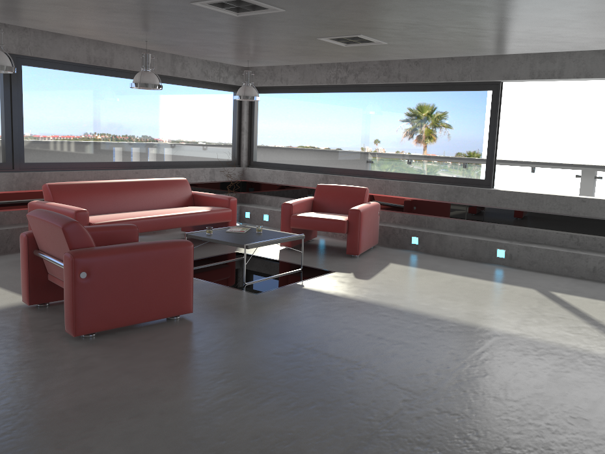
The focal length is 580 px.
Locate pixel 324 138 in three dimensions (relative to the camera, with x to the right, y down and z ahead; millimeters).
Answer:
(387, -1528, 9898)

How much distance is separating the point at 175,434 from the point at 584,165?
844 centimetres

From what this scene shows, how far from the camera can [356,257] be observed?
7.76m

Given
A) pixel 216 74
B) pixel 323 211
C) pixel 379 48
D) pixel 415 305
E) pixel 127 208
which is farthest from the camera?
pixel 216 74

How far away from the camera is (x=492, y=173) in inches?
320

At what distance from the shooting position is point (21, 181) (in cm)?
757

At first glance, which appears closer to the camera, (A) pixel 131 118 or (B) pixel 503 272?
(B) pixel 503 272

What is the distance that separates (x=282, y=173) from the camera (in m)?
10.3

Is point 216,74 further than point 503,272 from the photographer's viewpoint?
Yes

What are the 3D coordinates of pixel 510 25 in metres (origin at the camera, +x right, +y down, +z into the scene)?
(1.86, -1.80, 5.10)

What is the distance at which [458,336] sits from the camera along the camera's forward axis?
4.76 metres

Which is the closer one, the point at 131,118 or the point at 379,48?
the point at 379,48

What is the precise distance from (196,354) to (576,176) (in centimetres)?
779

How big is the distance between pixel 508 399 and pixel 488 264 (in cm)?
428

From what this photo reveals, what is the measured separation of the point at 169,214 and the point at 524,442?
5396mm

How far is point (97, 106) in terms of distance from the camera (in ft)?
27.7

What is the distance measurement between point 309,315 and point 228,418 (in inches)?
78.3

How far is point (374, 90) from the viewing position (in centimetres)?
916

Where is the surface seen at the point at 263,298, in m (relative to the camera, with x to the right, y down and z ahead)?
(-0.38, 0.70, 5.64)

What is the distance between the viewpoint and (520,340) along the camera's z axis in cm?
472

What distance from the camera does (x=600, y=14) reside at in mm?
4518

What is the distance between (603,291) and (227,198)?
16.4 feet

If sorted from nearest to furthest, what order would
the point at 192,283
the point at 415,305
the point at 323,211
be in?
the point at 192,283 → the point at 415,305 → the point at 323,211
